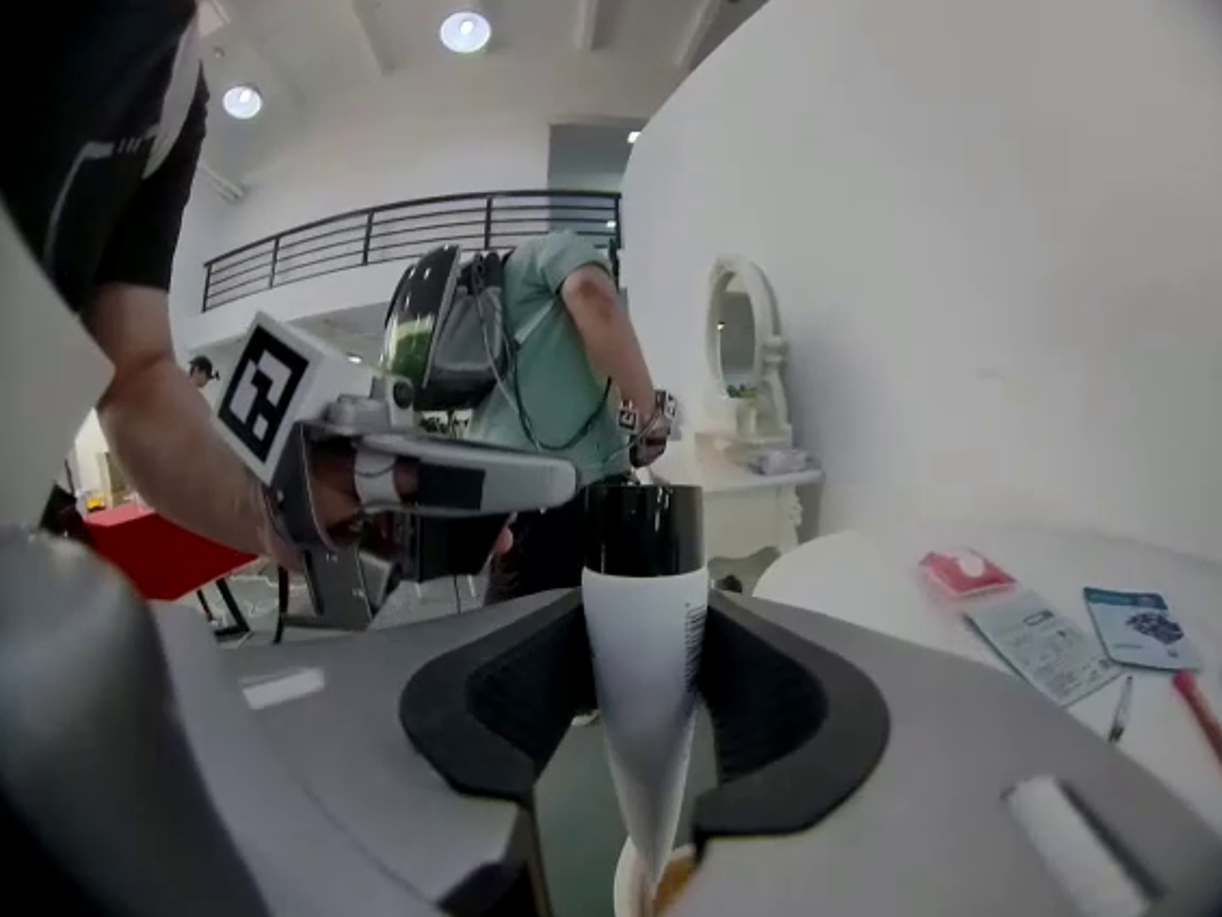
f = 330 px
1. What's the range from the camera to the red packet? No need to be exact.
Around 281 mm
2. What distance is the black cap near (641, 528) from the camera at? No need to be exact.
Around 77 mm
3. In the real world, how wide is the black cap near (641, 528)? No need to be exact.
Around 30 mm
